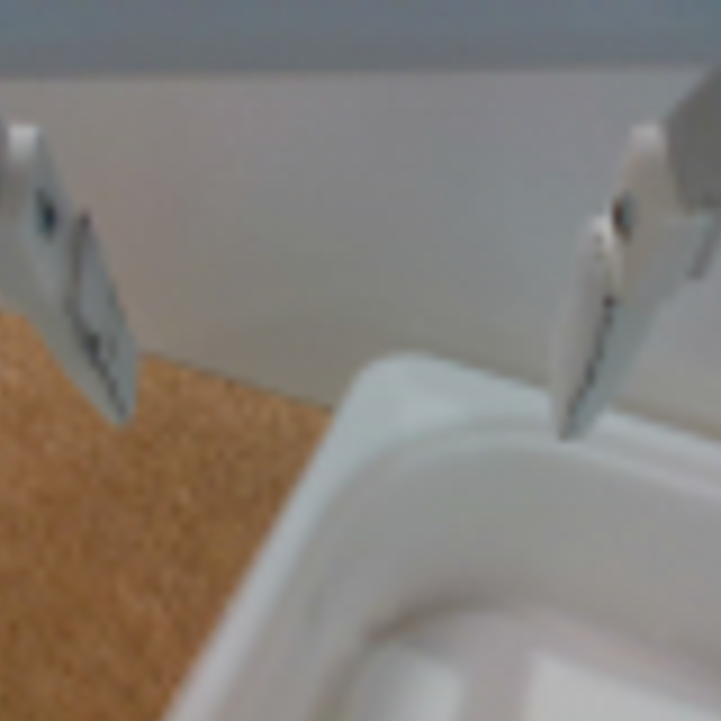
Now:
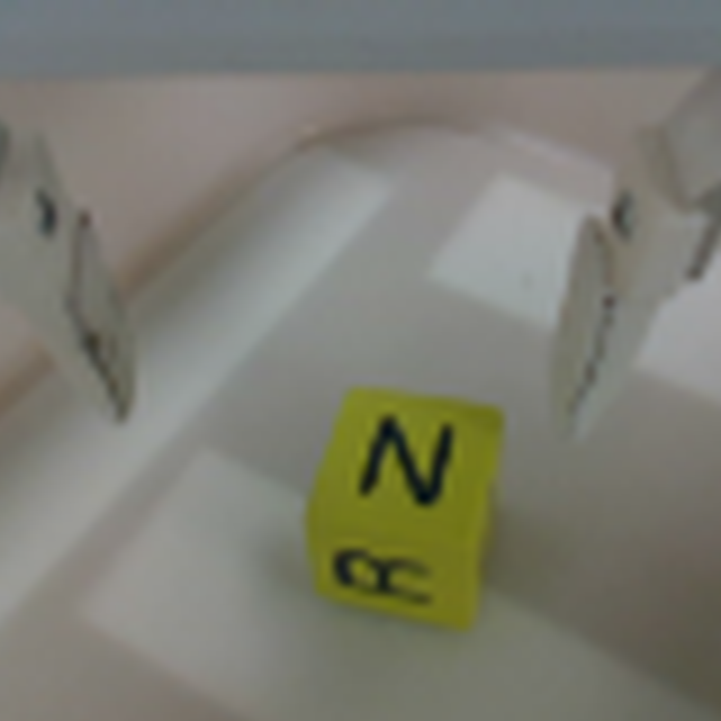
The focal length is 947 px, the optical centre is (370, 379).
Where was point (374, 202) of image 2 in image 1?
[456, 703]
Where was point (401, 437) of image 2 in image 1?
out of view
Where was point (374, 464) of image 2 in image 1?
out of view
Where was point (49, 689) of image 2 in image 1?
out of view
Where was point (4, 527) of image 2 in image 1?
out of view
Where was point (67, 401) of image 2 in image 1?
out of view
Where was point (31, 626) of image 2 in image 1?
out of view
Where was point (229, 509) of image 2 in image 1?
out of view
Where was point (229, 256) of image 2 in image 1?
out of view
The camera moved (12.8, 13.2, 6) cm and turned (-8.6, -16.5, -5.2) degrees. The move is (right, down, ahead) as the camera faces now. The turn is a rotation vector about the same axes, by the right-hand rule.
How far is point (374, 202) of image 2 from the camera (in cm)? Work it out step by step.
In image 1: (456, 703)
Lens distortion: small
Corrected for the turn = (456, 703) rotated by (8.6, 16.5, 5.2) degrees = (712, 585)
Disparity in y = 585 - 202 = 383 px
Pixels from centre = 585 - 379 = 206 px
Depth = (focal length * move down - pixels from centre * move ahead) / disparity = (947 * 13.2 - 206 * 6) / 383 = (12500.4 - 1236) / 383 = 11264.4 / 383 = 29.4 cm
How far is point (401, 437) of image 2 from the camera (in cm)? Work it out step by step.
In image 1: out of view, so can't triangulate
Estimated depth ~ 19.8 cm
